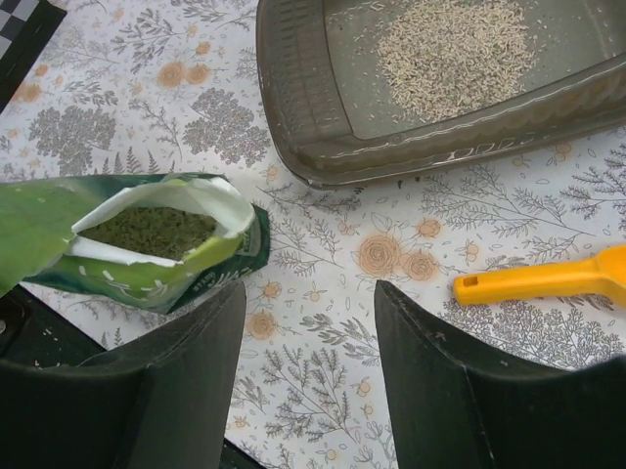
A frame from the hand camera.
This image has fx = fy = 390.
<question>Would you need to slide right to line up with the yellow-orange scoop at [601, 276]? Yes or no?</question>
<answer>yes</answer>
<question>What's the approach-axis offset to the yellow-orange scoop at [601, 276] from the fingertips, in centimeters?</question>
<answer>The yellow-orange scoop at [601, 276] is 9.1cm ahead.</answer>
